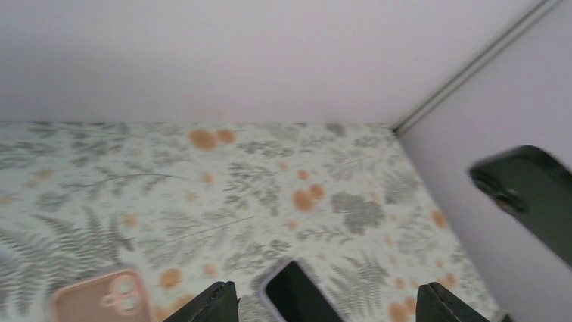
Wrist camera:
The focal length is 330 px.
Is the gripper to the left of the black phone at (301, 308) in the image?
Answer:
no
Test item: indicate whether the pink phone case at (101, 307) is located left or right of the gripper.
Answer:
left
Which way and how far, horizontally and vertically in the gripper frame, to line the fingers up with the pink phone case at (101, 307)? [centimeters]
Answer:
left 21.7 cm / down 17.0 cm
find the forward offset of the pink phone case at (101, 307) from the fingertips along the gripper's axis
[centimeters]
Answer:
approx. 15.7 cm
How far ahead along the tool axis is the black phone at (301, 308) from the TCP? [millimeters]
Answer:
approx. 240 mm
